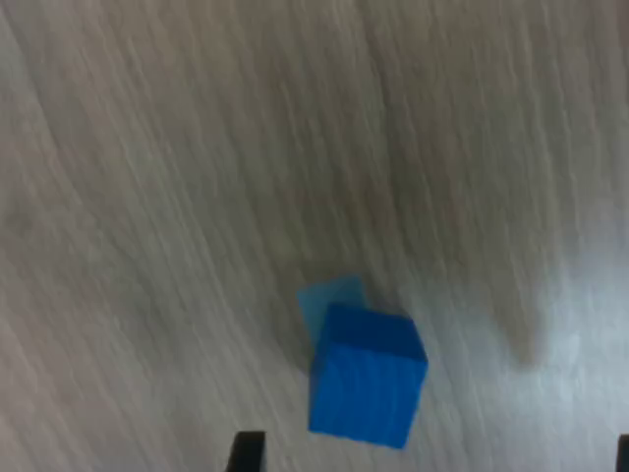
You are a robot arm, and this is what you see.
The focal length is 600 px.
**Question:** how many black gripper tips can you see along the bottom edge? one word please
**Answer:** two

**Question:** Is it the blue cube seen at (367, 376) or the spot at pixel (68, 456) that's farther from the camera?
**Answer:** The spot at pixel (68, 456).

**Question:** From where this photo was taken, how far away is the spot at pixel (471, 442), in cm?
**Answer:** ~18.3 cm.

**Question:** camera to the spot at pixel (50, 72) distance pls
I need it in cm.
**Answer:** ~15.4 cm.

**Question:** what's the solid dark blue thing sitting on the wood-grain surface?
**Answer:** it's a cube-shaped block.

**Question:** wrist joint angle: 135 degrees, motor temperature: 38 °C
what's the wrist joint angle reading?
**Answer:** the wrist joint angle is 135 degrees.

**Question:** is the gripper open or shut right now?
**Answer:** the gripper is open.

